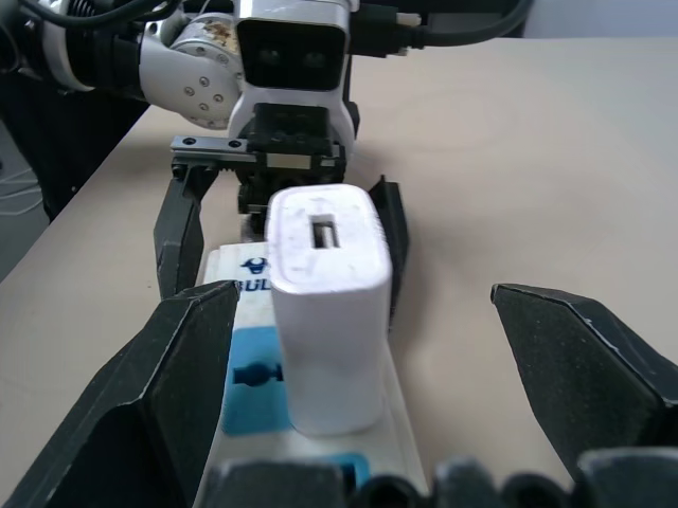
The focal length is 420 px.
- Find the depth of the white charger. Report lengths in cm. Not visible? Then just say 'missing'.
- 8.8 centimeters
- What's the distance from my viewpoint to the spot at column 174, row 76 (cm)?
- 24.9 centimeters
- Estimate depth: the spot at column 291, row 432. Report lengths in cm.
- 11.0 centimeters
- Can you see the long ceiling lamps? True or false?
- False
